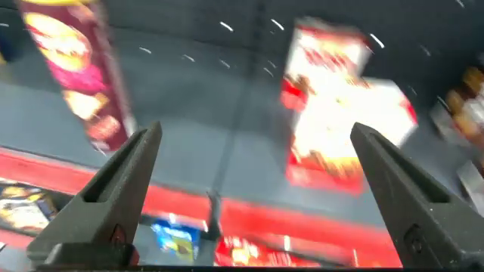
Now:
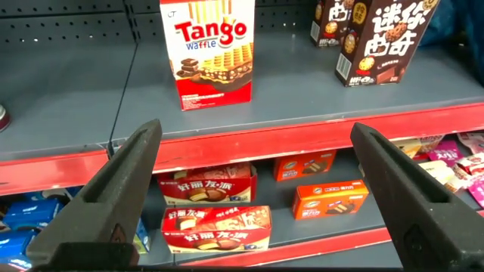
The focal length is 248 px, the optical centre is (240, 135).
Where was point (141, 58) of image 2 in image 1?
[253, 98]
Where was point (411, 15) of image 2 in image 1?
out of view
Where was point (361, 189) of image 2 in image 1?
out of view
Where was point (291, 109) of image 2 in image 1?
hidden
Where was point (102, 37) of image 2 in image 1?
[223, 65]
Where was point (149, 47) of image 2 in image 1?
[262, 85]
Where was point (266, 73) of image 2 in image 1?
hidden
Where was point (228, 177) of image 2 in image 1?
hidden
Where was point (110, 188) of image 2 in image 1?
on the gripper
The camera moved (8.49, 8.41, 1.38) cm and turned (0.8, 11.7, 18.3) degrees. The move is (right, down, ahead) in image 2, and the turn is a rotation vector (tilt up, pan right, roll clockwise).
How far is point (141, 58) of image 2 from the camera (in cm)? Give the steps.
In image 1: (253, 98)
Lens distortion: small
With the camera's turn undone = (253, 98) rotated by (-0.8, -11.7, -18.3) degrees = (191, 107)
Disparity in x = 191 - 141 = 50 px
Pixels from centre = 191 - 240 = -49 px
Depth = (focal length * move right - pixels from centre * move ahead) / disparity = (248 * 8.49 - (-49) * 1.38) / 50 = (2105.52 - (-67.62)) / 50 = 2173.14 / 50 = 43.5 cm
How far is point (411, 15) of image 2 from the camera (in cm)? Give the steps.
In image 1: out of view, so can't triangulate
Depth by eye ≈ 30.2 cm
